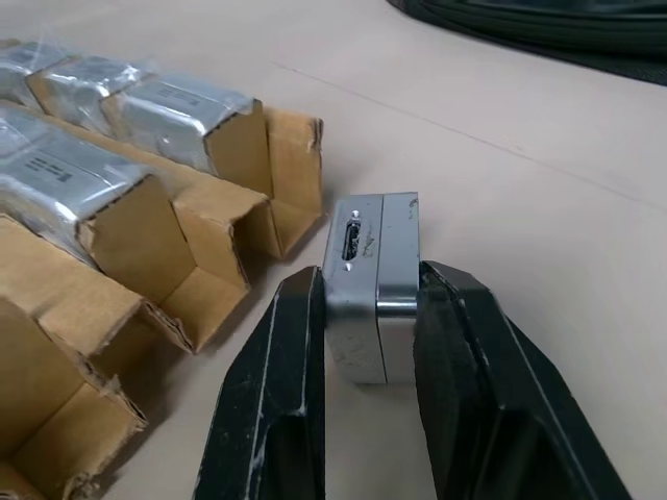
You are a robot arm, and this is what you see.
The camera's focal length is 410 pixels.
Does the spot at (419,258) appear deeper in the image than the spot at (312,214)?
Nope.
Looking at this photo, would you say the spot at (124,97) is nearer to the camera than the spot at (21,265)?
Nope.
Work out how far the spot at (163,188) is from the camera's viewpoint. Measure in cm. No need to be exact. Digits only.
11
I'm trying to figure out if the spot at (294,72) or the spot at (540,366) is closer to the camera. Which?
spot at (540,366)
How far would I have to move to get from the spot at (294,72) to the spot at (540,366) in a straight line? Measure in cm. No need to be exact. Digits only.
23
